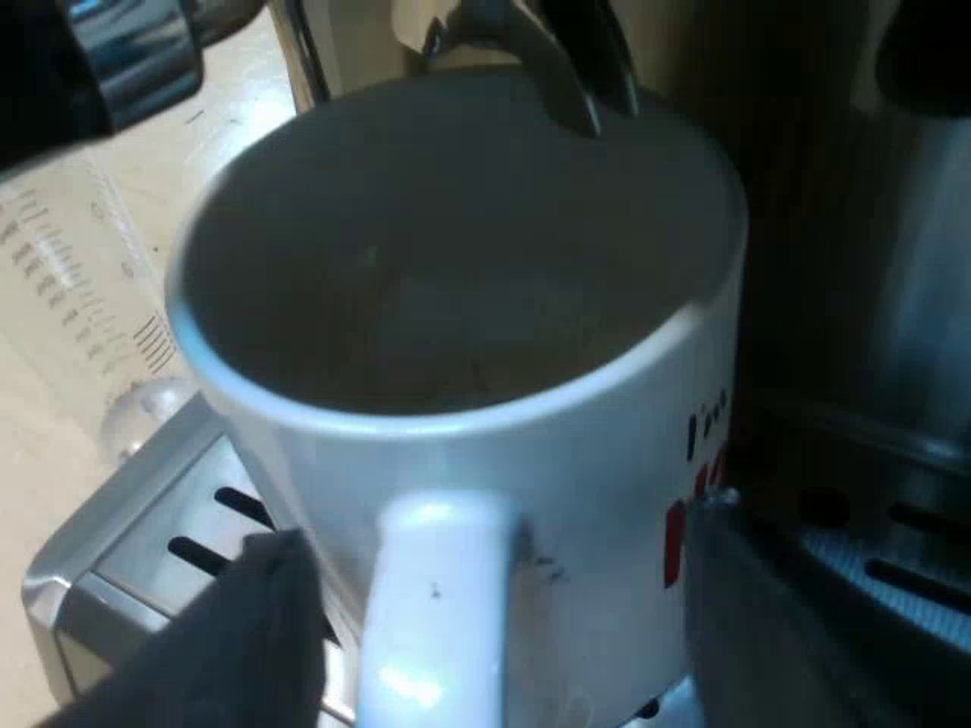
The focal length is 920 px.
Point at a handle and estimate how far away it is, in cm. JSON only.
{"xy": [440, 607], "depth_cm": 10.2}
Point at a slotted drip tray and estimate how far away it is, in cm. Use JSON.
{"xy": [137, 531], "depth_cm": 22.1}
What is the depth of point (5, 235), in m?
0.242
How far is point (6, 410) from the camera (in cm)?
33.8
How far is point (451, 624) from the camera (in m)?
0.100
